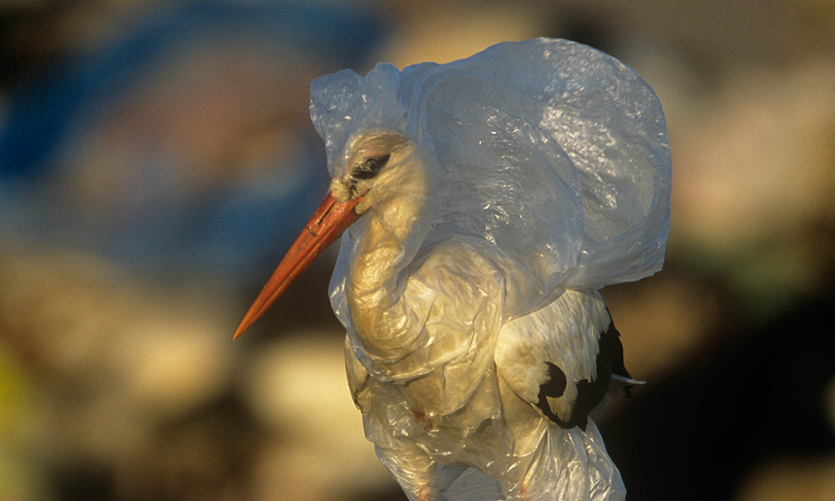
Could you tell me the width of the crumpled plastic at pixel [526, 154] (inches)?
Somewhere near 12.6 in.
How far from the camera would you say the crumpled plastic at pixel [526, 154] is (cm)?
It's roughly 94.3 cm from the lens.
